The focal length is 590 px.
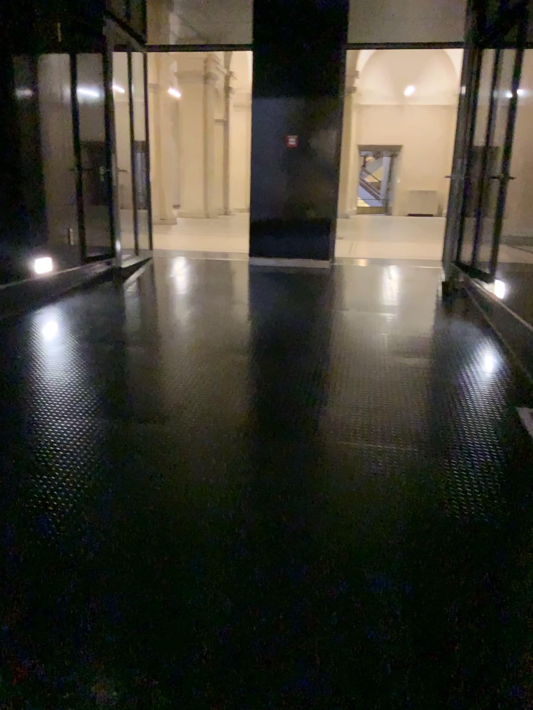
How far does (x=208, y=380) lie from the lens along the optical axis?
3.58 meters

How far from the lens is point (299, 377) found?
3.65 meters

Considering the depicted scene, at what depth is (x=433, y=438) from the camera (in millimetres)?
2889

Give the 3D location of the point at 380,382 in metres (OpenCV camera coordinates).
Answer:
(0.69, 0.21, 3.56)

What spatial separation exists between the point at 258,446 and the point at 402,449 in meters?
0.68

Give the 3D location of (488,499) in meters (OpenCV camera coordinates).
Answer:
(0.91, 0.62, 2.41)

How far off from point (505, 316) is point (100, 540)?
364 cm

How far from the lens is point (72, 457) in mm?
2666

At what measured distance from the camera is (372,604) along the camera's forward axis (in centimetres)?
181

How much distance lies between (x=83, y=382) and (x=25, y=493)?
3.84ft

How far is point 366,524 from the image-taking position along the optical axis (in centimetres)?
221

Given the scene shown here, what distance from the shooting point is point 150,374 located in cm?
362

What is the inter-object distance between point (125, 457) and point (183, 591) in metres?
0.95

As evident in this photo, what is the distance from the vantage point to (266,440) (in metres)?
2.88

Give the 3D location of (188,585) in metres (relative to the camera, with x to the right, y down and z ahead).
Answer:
(-0.25, 0.77, 1.90)

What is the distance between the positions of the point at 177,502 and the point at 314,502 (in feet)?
1.77

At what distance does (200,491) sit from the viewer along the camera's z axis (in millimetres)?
2430

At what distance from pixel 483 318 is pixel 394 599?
11.0 feet
